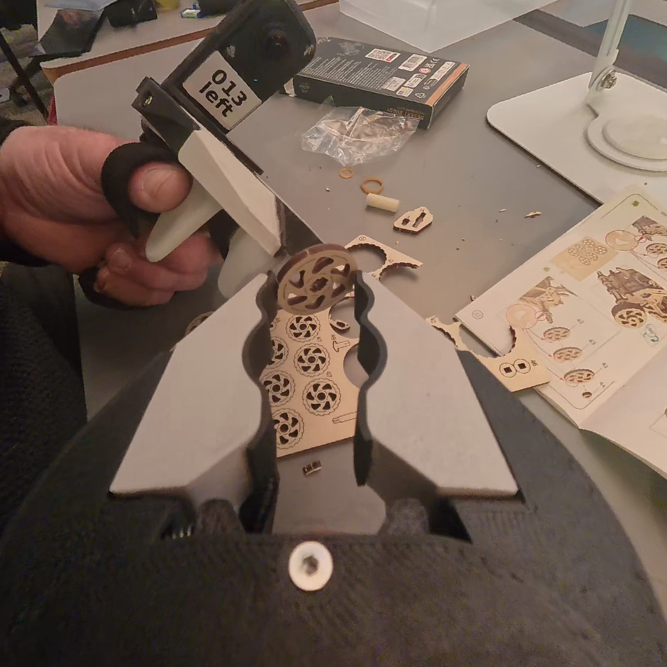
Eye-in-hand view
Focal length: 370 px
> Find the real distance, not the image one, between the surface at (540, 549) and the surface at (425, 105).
~14.5 inches
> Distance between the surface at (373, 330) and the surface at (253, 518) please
~5.3 inches
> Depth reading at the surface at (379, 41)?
~17.9 inches
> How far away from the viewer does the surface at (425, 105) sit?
~13.0 inches
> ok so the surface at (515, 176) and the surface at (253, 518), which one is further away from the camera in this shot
the surface at (515, 176)
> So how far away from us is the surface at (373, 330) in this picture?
~4.0 inches
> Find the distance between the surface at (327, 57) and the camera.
~15.2 inches
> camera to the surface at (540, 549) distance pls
~2.3 inches
